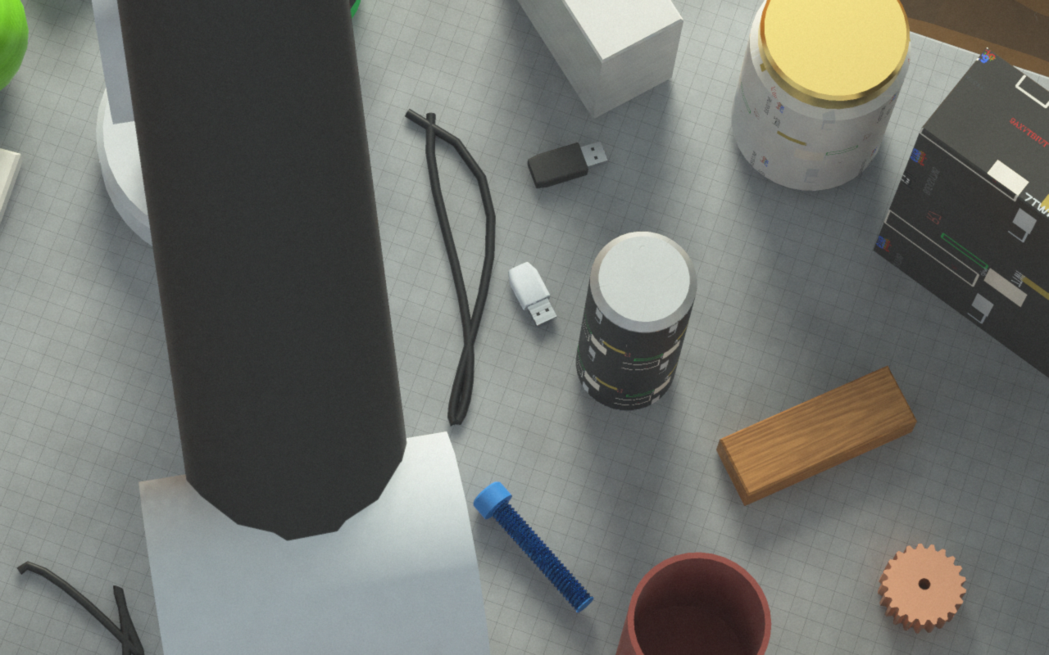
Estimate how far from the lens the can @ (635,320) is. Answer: About 5.4 ft from the camera.
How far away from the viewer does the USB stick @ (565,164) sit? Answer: It's roughly 6.0 ft from the lens.
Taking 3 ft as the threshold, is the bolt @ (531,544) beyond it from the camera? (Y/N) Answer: Y
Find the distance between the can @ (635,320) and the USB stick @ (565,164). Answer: Somewhere around 0.6 ft.
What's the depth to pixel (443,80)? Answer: It's roughly 6.1 ft from the lens.
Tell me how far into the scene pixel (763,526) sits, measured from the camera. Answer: 5.8 ft or so.
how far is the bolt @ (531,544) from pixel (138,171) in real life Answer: 0.9 ft
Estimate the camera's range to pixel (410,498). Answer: 3.9 ft, roughly.
